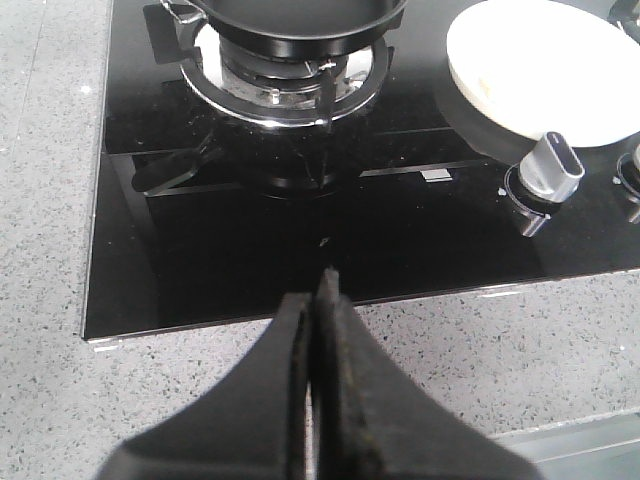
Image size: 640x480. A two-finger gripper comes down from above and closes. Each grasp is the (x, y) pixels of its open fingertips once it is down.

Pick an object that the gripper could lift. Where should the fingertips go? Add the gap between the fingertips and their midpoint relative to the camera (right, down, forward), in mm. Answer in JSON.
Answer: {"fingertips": [[509, 143], [572, 225]], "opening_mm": 78, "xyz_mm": [157, -26, 355]}

